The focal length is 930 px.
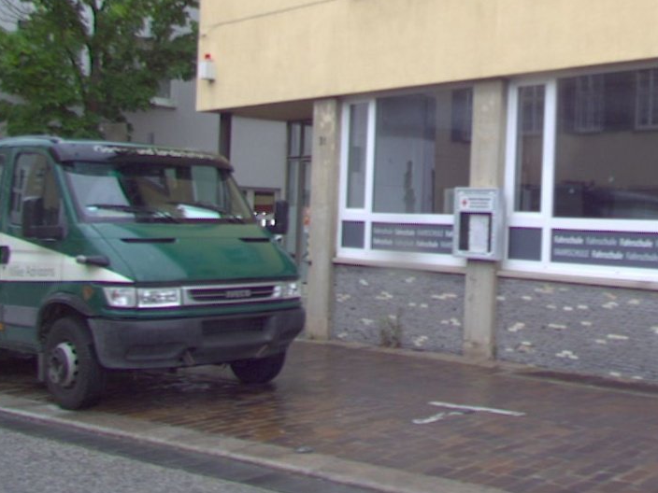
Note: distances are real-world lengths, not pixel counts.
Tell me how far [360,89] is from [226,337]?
5.12 meters

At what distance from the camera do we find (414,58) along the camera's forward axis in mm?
11136

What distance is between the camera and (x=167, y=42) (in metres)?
21.6

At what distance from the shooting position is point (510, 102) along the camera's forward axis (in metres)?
10.1

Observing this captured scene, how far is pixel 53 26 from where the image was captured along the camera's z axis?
19.6 m

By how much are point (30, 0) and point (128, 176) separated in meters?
11.5

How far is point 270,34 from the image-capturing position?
13729 millimetres

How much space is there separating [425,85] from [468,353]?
314cm

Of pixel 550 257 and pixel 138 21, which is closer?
pixel 550 257

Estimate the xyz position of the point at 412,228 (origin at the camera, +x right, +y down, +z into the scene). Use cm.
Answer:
(104, -22, 1146)

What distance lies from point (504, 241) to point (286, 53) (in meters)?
4.86

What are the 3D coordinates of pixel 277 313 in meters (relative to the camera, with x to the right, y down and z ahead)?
(-0.40, 0.55, 8.20)

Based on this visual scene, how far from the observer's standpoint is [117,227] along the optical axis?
7.90m

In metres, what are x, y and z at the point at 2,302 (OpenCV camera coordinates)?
(-2.76, 0.46, 8.78)

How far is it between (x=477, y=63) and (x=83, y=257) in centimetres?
482

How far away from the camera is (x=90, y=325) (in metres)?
7.68

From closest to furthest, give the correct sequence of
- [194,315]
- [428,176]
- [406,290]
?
[194,315]
[406,290]
[428,176]

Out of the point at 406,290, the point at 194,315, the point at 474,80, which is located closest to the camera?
the point at 194,315

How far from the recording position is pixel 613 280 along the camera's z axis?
29.1ft

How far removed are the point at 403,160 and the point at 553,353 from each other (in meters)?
4.67

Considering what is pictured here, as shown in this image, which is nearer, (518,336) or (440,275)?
(518,336)

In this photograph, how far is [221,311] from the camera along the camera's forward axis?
7792mm

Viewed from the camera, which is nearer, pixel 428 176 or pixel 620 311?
pixel 620 311
